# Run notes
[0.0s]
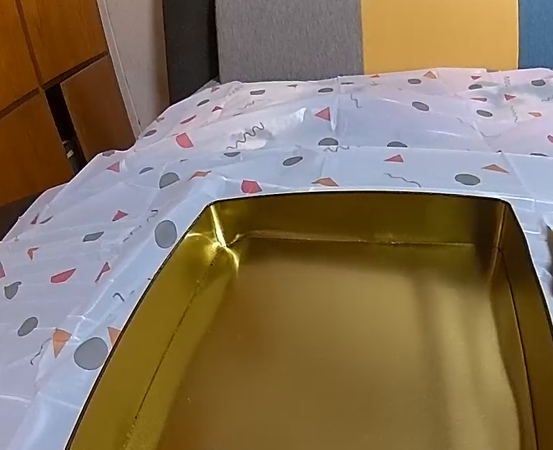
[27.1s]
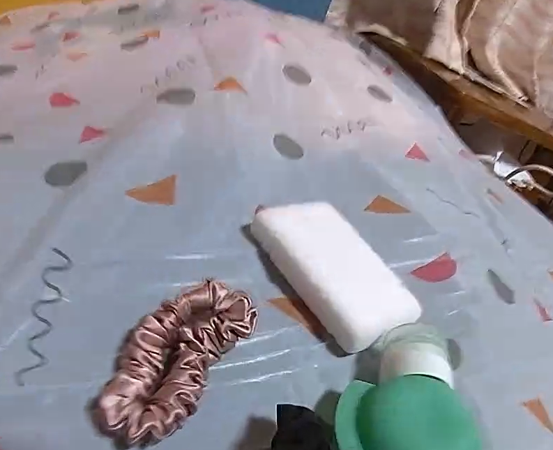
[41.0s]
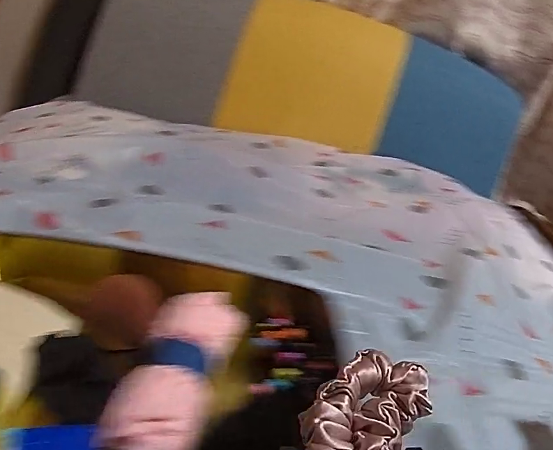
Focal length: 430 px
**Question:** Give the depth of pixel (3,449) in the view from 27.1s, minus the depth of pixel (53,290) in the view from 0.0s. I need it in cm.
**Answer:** -32.5

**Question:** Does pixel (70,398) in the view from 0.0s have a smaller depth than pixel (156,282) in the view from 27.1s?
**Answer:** No

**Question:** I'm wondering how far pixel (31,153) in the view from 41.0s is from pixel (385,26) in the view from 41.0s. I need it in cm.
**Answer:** 85.8

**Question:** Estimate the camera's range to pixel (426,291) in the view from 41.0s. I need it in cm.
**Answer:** 48.9

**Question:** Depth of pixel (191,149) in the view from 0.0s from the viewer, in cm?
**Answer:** 66.0

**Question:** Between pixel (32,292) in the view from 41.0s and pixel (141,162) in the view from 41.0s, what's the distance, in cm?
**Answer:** 33.1

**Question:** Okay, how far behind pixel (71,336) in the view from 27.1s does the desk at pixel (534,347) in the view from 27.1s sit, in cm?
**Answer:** 7.9

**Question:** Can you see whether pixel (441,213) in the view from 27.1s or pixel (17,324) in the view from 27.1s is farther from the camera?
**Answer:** pixel (441,213) in the view from 27.1s

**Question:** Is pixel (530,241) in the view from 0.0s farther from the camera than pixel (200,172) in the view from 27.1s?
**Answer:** Yes

